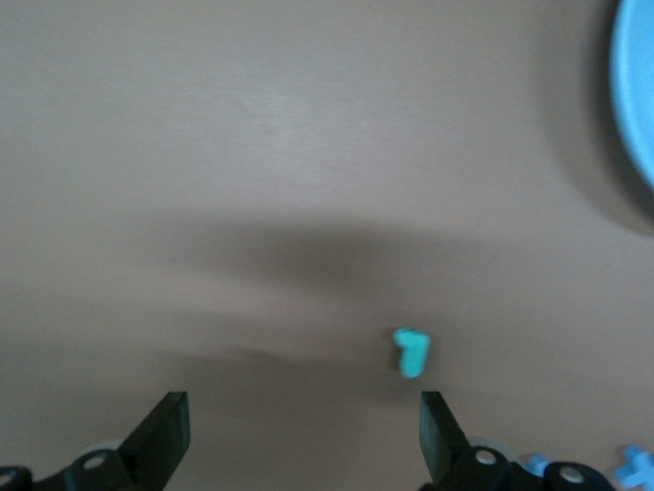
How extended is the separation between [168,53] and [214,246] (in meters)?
0.098

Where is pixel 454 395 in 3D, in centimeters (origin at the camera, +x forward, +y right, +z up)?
(23.1, 7.3, -8.5)

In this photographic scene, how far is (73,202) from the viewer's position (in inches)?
8.07

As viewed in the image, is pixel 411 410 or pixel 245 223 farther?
pixel 411 410

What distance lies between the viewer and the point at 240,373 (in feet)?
0.735

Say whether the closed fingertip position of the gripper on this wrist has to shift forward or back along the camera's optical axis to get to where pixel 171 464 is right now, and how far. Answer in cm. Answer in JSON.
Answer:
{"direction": "back", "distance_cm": 3.1}

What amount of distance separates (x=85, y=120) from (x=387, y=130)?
0.505ft

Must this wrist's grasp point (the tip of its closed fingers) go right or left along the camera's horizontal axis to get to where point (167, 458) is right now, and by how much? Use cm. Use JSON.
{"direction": "left", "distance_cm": 4.4}

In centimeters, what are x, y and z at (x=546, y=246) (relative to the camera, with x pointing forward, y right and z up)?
(21.8, 12.0, 0.2)

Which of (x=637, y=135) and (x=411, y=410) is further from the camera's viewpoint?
(x=411, y=410)

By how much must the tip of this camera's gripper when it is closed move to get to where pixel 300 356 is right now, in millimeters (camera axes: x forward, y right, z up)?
(59, -6, 2)

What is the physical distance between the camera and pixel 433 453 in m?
0.129

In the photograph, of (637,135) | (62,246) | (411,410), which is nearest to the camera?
(637,135)

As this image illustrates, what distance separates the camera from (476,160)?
8.23 inches

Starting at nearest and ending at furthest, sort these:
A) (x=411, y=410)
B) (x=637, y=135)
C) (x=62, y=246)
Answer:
(x=637, y=135)
(x=62, y=246)
(x=411, y=410)

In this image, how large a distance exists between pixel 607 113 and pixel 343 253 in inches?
6.21

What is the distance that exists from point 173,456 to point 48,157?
0.163 meters

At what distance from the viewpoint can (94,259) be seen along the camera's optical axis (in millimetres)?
210

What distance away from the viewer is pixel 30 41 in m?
0.192

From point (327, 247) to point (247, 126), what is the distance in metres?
0.075

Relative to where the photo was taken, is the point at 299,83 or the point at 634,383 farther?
the point at 634,383

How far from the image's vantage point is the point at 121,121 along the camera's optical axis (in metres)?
0.199

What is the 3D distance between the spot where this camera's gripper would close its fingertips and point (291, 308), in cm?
6.3

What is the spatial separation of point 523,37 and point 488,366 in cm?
17.8

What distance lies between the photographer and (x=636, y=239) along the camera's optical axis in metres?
0.219

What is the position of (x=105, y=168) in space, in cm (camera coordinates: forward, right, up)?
(20.3, -11.6, 4.2)

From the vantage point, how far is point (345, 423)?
9.12 inches
